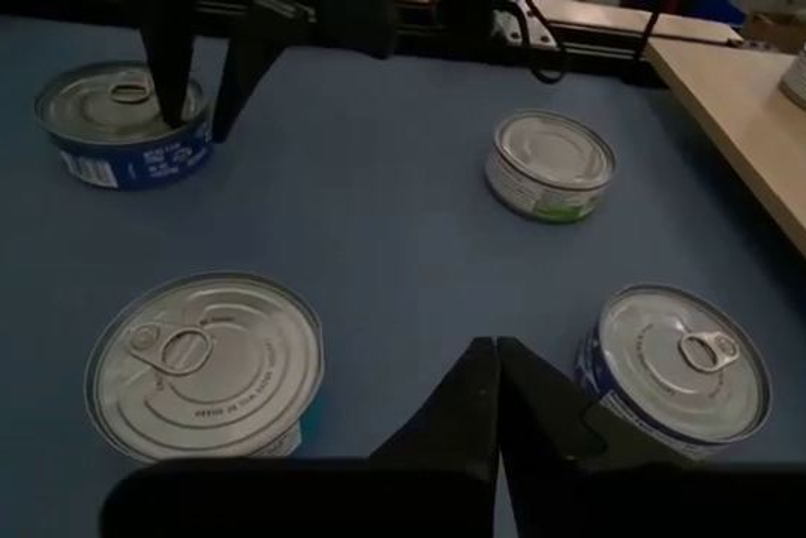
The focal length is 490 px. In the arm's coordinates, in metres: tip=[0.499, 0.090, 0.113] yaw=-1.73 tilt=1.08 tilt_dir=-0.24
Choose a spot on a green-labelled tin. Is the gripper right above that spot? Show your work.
Green-labelled tin: pixel (555, 162)
Going straight down, the gripper lands at: (428, 509)
Gap right in the image ≈ 0.074 m
Gap up in the image ≈ 0.204 m
Image right, in the arm's axes = (cos(yaw), sin(yaw)) = (cos(-1.73), sin(-1.73)) = (-0.159, -0.987)
Image up, in the arm's axes = (-sin(yaw), cos(yaw)) = (0.987, -0.159)
Move = gap right · image right + gap up · image up = 0.074 · (-0.159, -0.987) + 0.204 · (0.987, -0.159) = (0.190, -0.105) m
Target = tip + move = (0.499, 0.090) + (0.190, -0.105) = (0.689, -0.015) m
Length of the move = √(0.190² + (-0.105)²) = 0.217 m
Lined up (within 0.02 m)? 0.217 ≥ 0.02, so no
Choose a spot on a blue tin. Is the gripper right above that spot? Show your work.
Blue tin: pixel (680, 367)
Going straight down, the gripper lands at: (428, 509)
Gap right in the image ≈ 0.117 m
Gap up in the image ≈ 0.061 m
Image right, in the arm's axes = (cos(yaw), sin(yaw)) = (cos(-1.73), sin(-1.73)) = (-0.159, -0.987)
Image up, in the arm's axes = (-sin(yaw), cos(yaw)) = (0.987, -0.159)
Move = gap right · image right + gap up · image up = 0.117 · (-0.159, -0.987) + 0.061 · (0.987, -0.159) = (0.042, -0.125) m
Target = tip + move = (0.499, 0.090) + (0.042, -0.125) = (0.541, -0.035) m
Length of the move = √(0.042² + (-0.125)²) = 0.132 m
Lined up (within 0.02 m)? 0.132 ≥ 0.02, so no
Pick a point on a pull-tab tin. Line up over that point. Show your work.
Pull-tab tin: pixel (204, 367)
Going straight down, the gripper lands at: (428, 509)
Gap right in the image ≈ -0.092 m
Gap up in the image ≈ 0.039 m
Image right, in the arm's axes = (cos(yaw), sin(yaw)) = (cos(-1.73), sin(-1.73)) = (-0.159, -0.987)
Image up, in the arm's axes = (-sin(yaw), cos(yaw)) = (0.987, -0.159)
Move = gap right · image right + gap up · image up = -0.092 · (-0.159, -0.987) + 0.039 · (0.987, -0.159) = (0.053, 0.085) m
Target = tip + move = (0.499, 0.090) + (0.053, 0.085) = (0.552, 0.175) m
Length of the move = √(0.053² + 0.085²) = 0.100 m
Lined up already (within 0.02 m)? 0.100 ≥ 0.02, so no
